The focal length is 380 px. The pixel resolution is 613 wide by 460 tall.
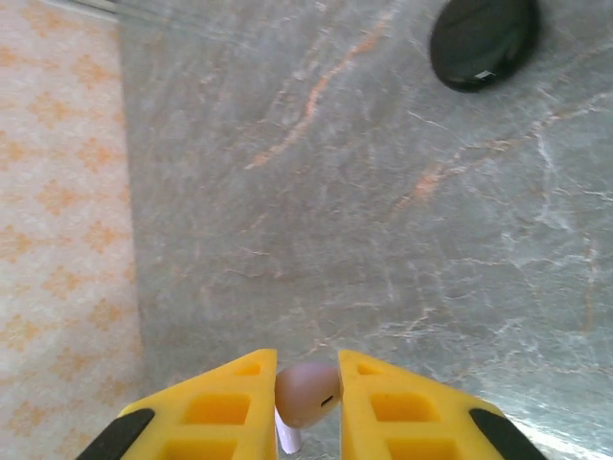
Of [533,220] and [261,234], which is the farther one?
[261,234]

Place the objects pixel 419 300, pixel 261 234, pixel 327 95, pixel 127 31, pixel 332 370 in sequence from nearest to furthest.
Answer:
pixel 332 370, pixel 419 300, pixel 327 95, pixel 261 234, pixel 127 31

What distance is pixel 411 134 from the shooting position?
0.713 feet

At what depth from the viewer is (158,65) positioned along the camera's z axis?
48.5 centimetres

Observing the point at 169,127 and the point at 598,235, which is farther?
the point at 169,127

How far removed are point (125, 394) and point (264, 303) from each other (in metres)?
0.53

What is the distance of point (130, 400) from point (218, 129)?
1.947ft

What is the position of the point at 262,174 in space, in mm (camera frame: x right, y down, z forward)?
(-42, -46, 330)

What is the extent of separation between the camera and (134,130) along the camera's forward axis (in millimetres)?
576

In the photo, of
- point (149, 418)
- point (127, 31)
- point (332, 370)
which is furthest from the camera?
point (127, 31)

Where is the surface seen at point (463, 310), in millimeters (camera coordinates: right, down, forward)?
(83, 45, 202)

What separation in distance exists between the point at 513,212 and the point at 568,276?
0.04 m

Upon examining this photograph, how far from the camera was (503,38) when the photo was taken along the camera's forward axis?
0.16m

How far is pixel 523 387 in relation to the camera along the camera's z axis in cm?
18.2

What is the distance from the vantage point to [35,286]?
1.976ft

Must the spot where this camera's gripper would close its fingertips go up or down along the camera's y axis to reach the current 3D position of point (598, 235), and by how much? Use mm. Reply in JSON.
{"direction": "up", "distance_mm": 32}

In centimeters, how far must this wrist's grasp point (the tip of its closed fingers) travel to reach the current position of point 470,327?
13.7

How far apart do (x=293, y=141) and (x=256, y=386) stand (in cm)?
24.6

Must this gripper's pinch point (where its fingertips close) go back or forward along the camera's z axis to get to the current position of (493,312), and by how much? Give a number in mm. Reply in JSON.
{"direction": "forward", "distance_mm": 96}

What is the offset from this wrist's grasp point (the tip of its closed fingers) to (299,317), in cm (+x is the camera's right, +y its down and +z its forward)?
(-0.9, 3.9, 21.4)

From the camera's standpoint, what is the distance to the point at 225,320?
1.317ft

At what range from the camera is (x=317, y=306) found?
0.29 meters

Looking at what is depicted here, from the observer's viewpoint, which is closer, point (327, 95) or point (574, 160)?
point (574, 160)

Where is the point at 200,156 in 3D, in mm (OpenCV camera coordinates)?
(-122, -78, 417)

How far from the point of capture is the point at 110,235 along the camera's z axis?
674 millimetres

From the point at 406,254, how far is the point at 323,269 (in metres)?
0.08

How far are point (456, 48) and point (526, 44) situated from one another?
29mm
